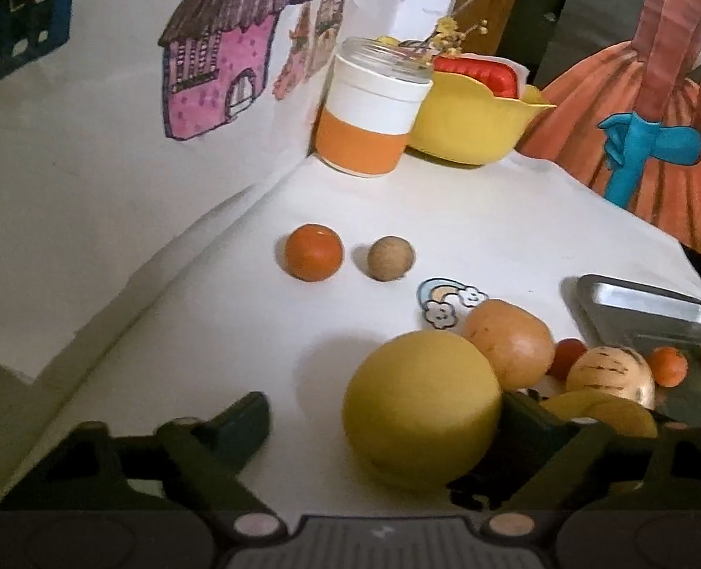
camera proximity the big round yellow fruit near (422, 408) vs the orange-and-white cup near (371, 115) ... The big round yellow fruit.
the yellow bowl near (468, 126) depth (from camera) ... 38.8 cm.
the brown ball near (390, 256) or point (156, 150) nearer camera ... Point (156, 150).
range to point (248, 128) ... 20.4 cm.
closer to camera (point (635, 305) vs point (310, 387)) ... Point (310, 387).
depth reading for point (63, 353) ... 13.5 cm.
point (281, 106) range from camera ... 23.1 cm.
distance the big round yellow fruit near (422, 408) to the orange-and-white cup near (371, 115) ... 26.2 cm.
